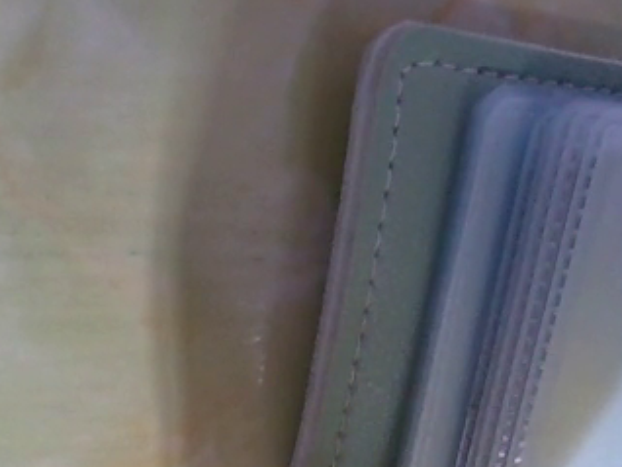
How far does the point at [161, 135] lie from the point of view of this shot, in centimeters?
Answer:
I'd say 7.0 cm.
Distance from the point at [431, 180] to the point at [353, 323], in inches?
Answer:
Estimated: 0.7 in.
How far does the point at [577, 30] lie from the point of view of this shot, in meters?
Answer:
I'd estimate 0.091 m.
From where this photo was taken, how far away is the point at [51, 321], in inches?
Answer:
Approximately 2.7 in.
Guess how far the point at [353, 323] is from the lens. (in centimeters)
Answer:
Roughly 7.9 cm.
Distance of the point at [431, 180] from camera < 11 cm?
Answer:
yes
